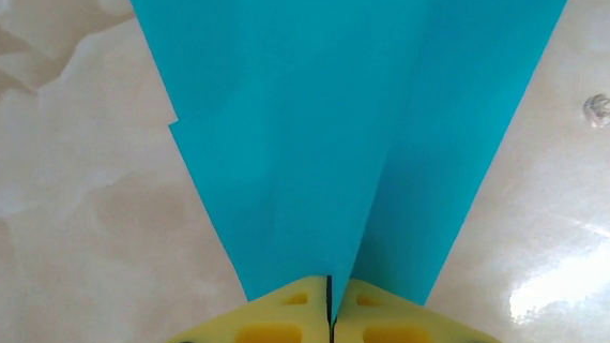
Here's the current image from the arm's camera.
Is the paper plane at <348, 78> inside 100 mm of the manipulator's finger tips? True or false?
True
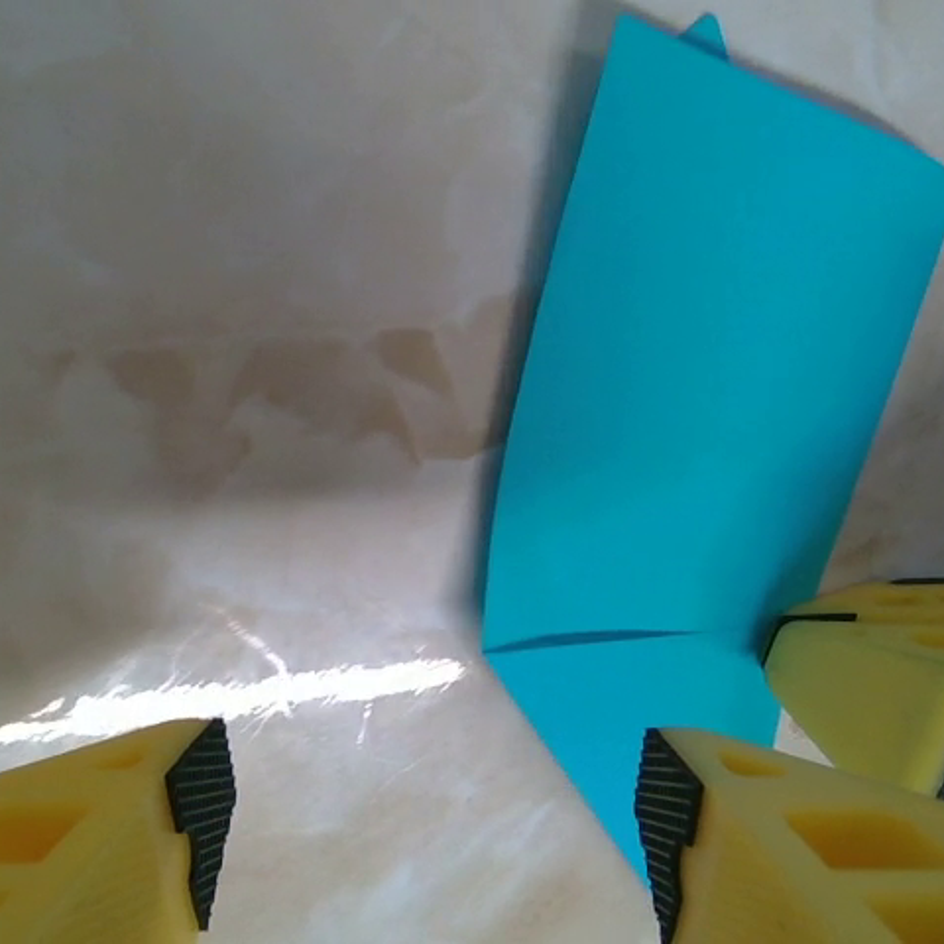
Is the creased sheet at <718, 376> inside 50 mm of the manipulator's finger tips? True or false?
False
